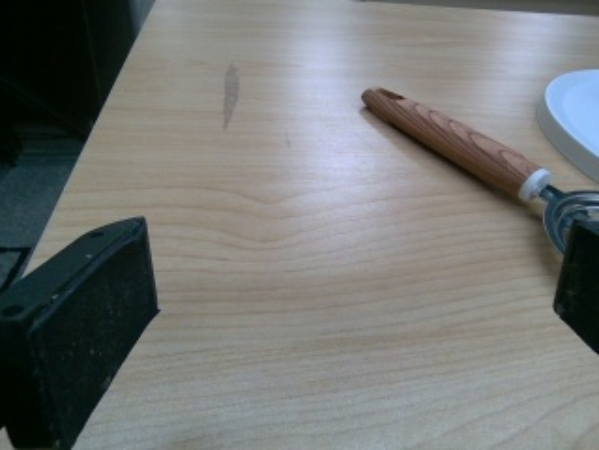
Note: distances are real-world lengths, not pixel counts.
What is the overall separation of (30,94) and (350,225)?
139.4 centimetres

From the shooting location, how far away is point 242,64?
0.300 metres

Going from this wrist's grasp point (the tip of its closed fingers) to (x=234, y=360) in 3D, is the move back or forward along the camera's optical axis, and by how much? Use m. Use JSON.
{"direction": "forward", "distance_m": 0.019}

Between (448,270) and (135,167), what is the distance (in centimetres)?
15.3

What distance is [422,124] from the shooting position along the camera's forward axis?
0.747 feet

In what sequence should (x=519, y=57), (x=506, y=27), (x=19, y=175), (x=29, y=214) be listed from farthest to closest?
(x=19, y=175) → (x=29, y=214) → (x=506, y=27) → (x=519, y=57)

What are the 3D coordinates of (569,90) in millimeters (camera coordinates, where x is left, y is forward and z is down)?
(-195, 283, -96)

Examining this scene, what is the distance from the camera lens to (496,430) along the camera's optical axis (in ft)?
0.392

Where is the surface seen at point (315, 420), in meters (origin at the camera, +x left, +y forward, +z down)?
(-0.005, 0.119, 0.057)

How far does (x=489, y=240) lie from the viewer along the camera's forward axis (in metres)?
0.180

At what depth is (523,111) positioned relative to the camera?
281 mm

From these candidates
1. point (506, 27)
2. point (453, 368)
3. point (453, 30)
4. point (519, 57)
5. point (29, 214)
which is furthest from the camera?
point (29, 214)

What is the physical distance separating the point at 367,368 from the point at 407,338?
0.063ft

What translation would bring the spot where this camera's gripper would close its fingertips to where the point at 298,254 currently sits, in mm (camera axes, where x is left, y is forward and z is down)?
(14, 55, 5)

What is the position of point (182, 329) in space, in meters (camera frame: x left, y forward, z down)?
(0.039, 0.138, 0.035)

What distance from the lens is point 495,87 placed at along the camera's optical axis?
30.9cm

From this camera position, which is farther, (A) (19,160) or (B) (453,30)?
(A) (19,160)

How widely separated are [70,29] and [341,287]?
130.5 centimetres

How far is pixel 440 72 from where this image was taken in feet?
1.053

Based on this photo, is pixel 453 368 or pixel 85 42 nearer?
pixel 453 368

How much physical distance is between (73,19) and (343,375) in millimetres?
1318

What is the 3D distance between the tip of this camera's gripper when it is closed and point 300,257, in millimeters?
55

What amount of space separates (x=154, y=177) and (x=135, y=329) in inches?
5.08

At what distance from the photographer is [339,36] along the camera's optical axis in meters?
0.363

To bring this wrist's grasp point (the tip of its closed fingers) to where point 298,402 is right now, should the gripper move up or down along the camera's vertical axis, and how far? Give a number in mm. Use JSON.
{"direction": "down", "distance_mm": 47}

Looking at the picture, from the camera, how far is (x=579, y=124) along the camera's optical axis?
0.248m

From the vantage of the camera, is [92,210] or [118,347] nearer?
[118,347]
